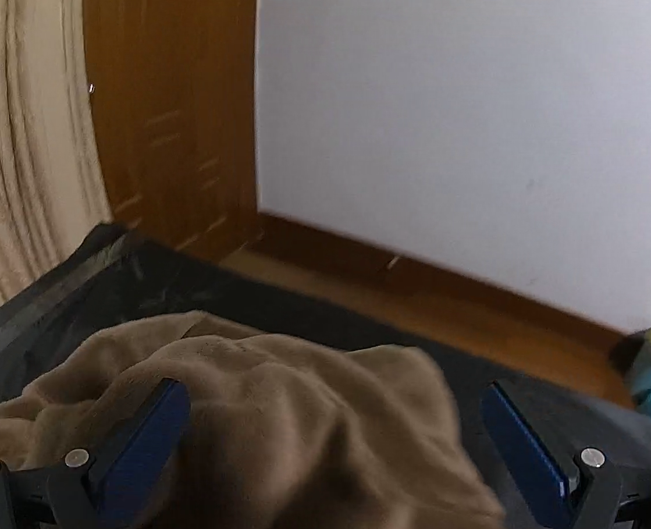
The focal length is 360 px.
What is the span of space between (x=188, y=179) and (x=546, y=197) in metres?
1.374

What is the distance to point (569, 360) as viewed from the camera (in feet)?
4.119

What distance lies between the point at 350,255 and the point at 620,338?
1.358 metres

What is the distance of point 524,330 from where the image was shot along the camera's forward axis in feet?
4.596

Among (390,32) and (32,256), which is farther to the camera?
(390,32)

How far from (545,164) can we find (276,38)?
3.794ft

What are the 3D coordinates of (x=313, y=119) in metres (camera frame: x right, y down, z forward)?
(-0.052, -0.598, 1.401)

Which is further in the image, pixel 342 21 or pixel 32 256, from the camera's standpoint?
pixel 342 21

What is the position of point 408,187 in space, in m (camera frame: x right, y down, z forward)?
(0.325, -0.304, 1.381)

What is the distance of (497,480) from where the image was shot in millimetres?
231

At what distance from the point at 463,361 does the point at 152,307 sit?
346 mm

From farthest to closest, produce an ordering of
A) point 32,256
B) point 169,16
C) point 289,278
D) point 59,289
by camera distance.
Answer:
point 289,278, point 169,16, point 32,256, point 59,289

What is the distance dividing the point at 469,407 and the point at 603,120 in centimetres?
118.4

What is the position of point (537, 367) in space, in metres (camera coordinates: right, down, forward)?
(0.859, 0.414, 1.238)

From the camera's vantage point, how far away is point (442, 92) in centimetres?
112.1

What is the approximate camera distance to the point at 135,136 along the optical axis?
1.054 metres

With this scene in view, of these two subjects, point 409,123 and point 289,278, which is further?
point 289,278

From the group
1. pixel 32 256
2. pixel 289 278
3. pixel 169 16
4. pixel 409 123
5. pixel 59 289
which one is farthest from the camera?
pixel 289 278

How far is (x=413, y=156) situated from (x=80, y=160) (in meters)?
1.122

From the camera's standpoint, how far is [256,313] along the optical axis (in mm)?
380

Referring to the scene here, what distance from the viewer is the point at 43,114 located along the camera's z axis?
22.75 inches

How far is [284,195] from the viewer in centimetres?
168.4

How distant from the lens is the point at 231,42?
1.220 m
